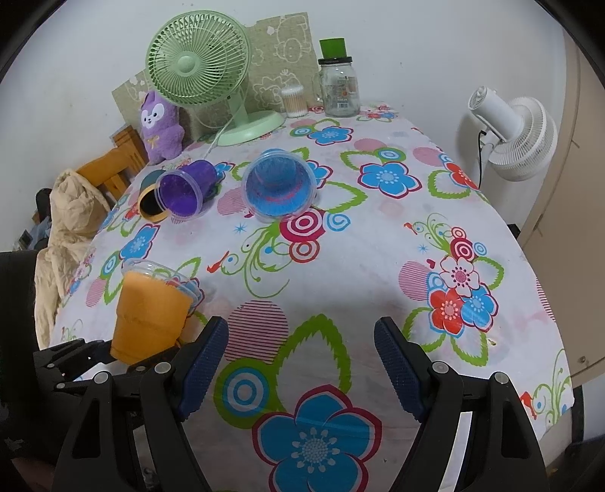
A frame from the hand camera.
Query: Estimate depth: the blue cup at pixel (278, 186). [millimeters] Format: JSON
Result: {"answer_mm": 281}
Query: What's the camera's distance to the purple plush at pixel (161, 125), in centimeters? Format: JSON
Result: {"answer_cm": 44.5}
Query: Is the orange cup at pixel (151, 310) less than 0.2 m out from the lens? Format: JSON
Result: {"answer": true}
